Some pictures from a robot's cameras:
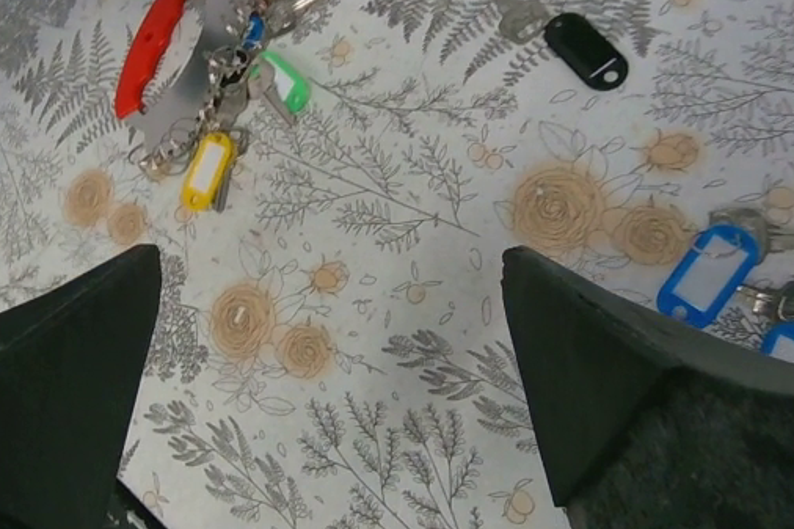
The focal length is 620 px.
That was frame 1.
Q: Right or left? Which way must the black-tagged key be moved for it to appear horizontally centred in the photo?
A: left
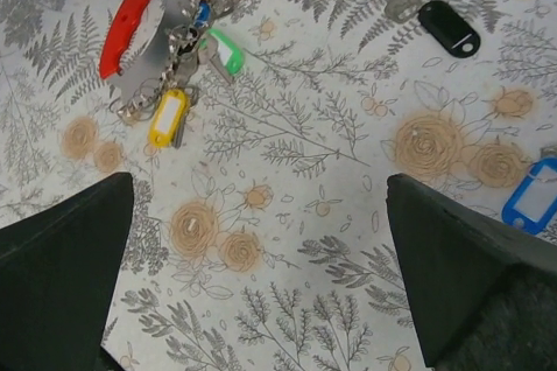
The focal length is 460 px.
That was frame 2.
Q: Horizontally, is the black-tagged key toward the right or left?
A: right
